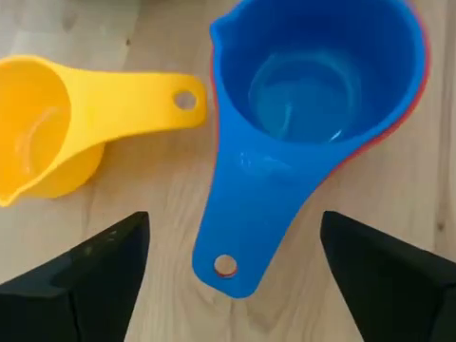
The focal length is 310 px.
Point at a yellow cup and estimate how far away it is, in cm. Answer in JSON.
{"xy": [34, 117], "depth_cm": 19.2}
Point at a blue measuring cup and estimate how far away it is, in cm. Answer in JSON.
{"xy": [321, 60], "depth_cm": 16.9}
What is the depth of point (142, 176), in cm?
18.4
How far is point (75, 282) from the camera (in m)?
0.061
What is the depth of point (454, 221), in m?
0.149
